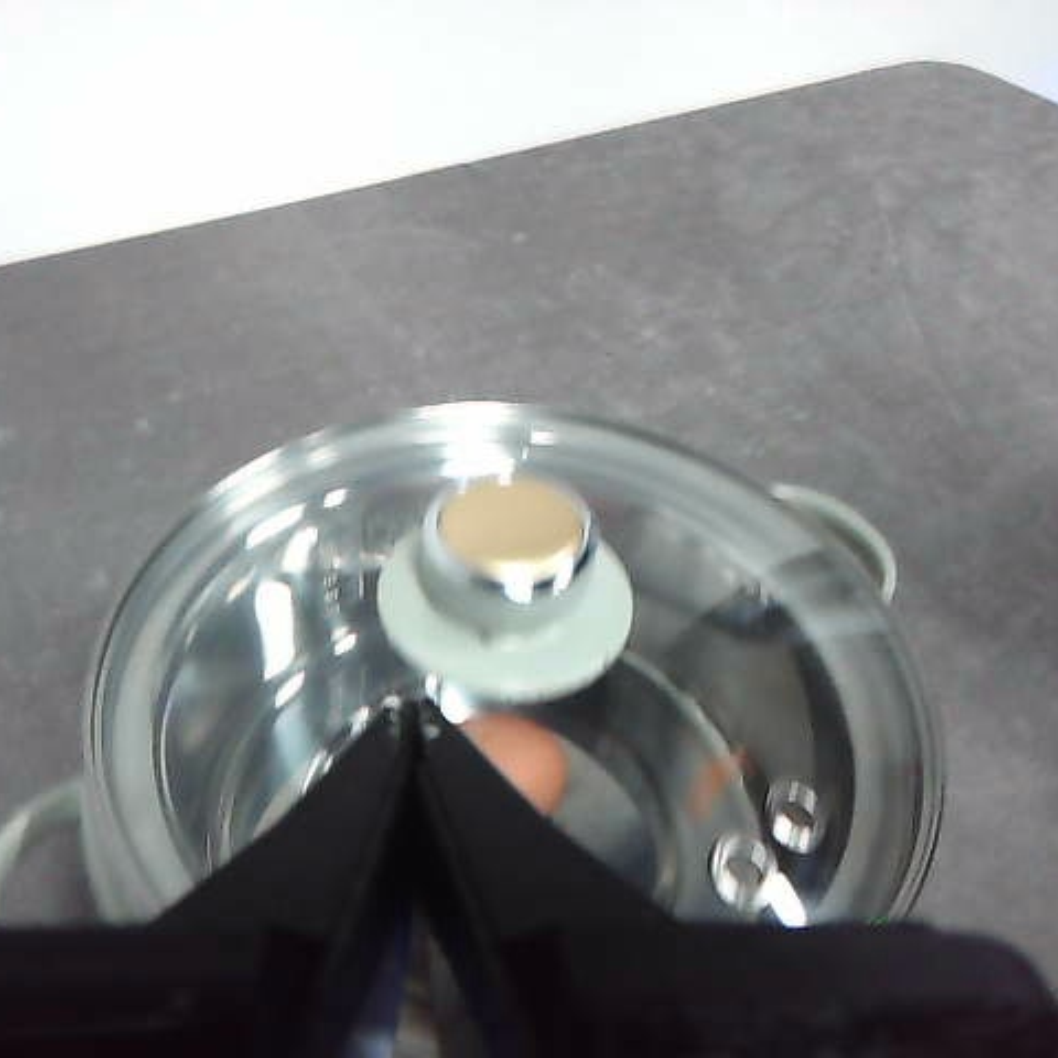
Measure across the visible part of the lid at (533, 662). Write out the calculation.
True size ≈ 24.1 cm
Endpoints: (101, 658), (909, 666)
Apparent size = √((909 − 101)² + (666 − 658)²) = 808 px
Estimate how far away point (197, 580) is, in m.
0.337
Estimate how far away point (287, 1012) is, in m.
0.063
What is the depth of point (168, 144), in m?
0.721
